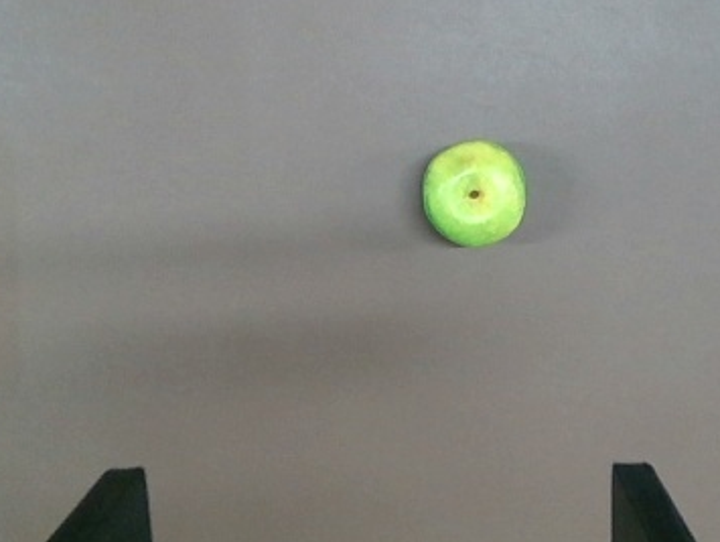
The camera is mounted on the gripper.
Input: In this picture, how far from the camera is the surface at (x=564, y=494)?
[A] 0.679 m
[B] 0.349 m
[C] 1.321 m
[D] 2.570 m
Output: [A]
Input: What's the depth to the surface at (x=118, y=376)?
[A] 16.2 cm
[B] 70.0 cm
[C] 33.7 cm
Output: [B]
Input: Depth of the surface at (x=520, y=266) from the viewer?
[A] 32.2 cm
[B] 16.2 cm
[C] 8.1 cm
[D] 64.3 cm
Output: [D]
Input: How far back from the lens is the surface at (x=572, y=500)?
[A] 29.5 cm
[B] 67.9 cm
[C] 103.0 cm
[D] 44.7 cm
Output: [B]
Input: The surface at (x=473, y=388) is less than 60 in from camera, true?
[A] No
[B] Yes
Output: [B]
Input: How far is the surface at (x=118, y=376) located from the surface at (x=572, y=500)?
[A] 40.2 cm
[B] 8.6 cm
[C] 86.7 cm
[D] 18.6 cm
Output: [A]
